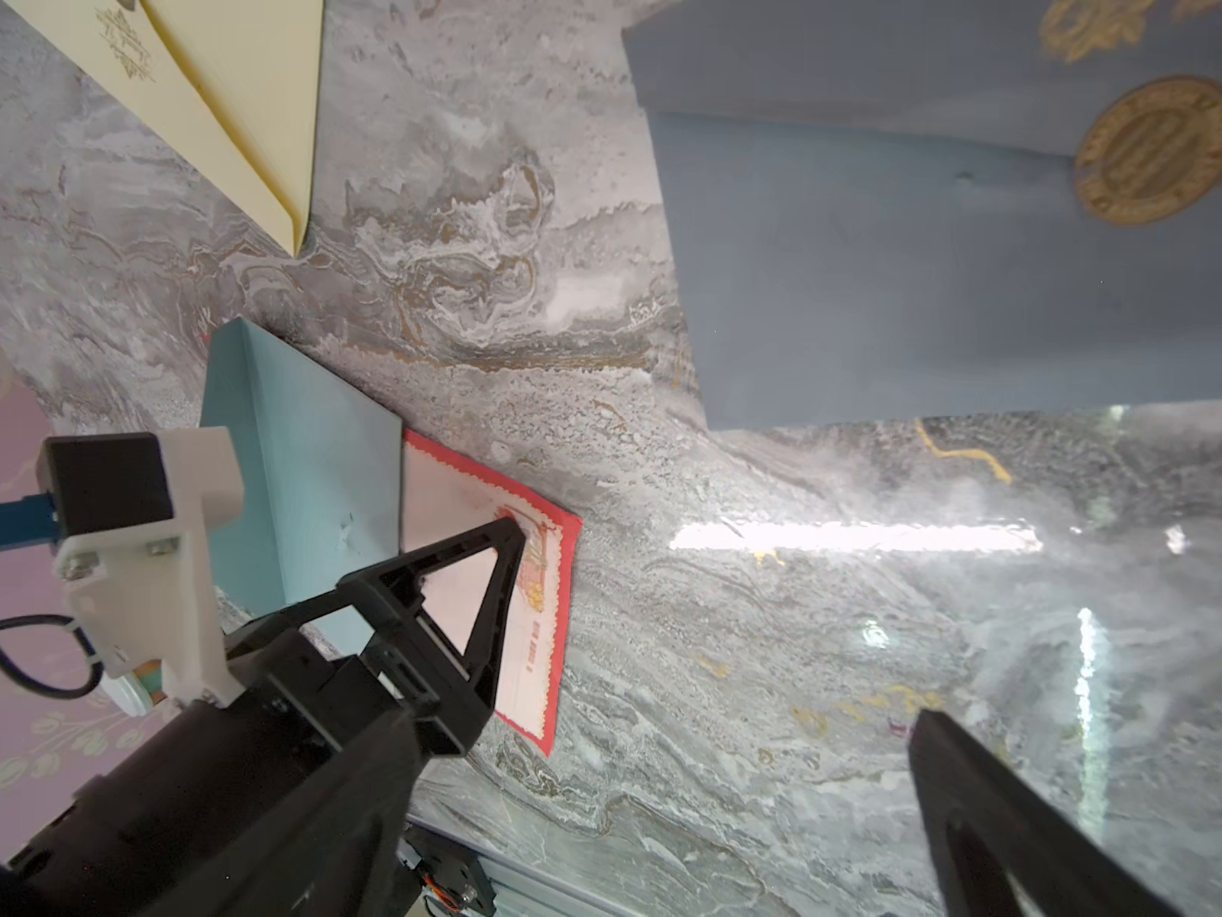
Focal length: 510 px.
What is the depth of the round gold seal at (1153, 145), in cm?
10.1
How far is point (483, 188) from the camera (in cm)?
17.9
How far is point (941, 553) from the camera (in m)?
0.159
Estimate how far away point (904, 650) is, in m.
0.178
